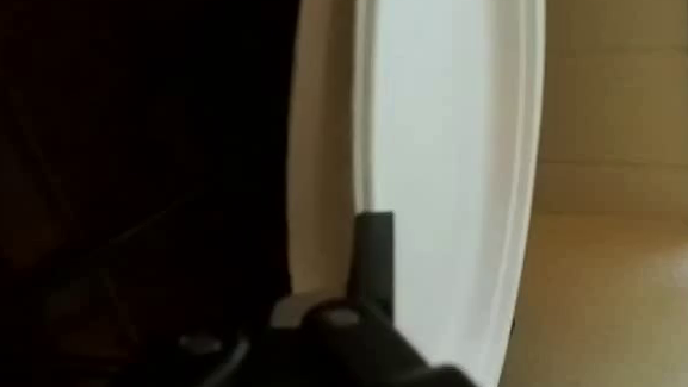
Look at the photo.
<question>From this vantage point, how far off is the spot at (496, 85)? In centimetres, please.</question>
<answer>About 32.8 cm</answer>
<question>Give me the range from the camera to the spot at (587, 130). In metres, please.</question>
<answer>About 0.560 m</answer>
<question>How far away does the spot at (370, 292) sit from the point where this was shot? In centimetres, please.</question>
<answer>About 13.1 cm</answer>
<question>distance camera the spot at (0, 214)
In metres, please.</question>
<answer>About 0.201 m</answer>
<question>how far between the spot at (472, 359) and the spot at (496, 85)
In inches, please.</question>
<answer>About 4.0 in</answer>
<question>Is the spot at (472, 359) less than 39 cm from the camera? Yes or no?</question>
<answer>Yes</answer>
